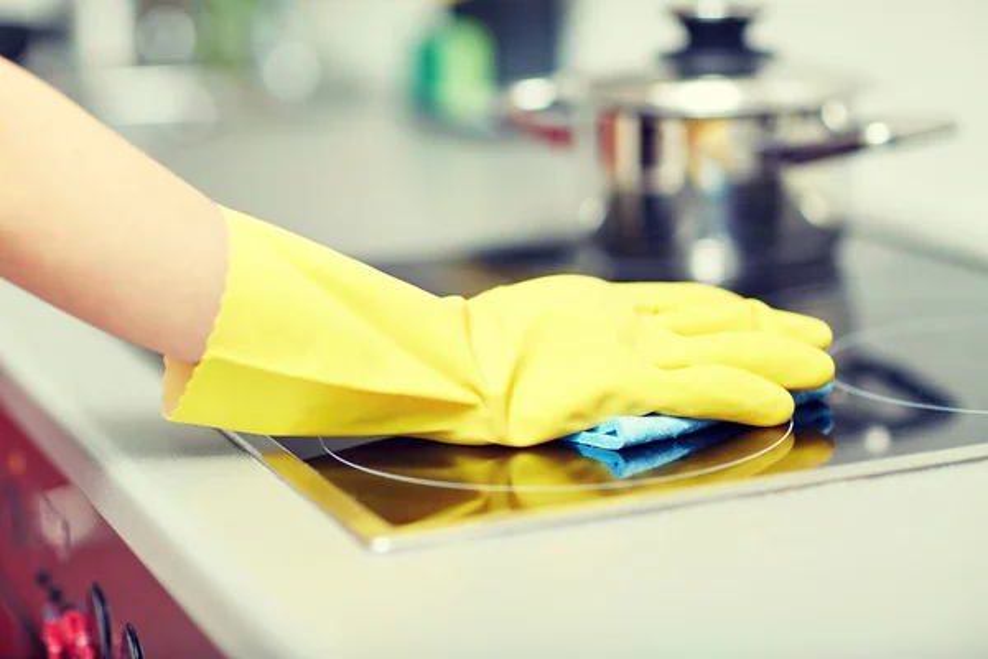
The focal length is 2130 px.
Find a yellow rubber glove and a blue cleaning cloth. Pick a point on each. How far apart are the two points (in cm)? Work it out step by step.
Yellow rubber glove: pixel (476, 355), depth ≈ 89.6 cm
Blue cleaning cloth: pixel (661, 425), depth ≈ 88.9 cm
Gap across the image ≈ 8.2 cm
Depth gap = 89.6 - 88.9 = 0.7 cm
Distance = √(gap across the image² + depth gap²) = √(8.2² + 0.7²) = 8.2 cm
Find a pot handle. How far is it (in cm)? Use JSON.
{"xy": [857, 140], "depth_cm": 114.0}
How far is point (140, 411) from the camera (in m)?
0.94
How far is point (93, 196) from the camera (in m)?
0.82
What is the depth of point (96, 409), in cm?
94.7
